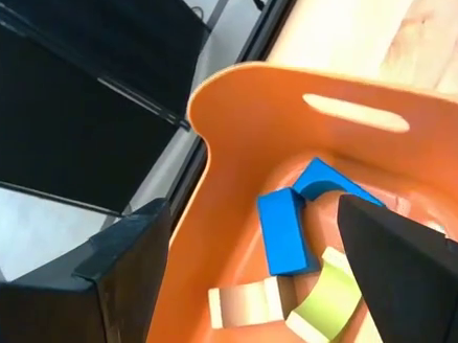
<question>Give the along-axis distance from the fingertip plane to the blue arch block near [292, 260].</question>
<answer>101 mm</answer>
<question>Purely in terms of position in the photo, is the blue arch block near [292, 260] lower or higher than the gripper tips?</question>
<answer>lower</answer>
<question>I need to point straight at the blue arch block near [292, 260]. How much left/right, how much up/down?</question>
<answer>39 mm to the right, 92 mm down</answer>
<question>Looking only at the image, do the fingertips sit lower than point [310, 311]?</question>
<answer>no</answer>
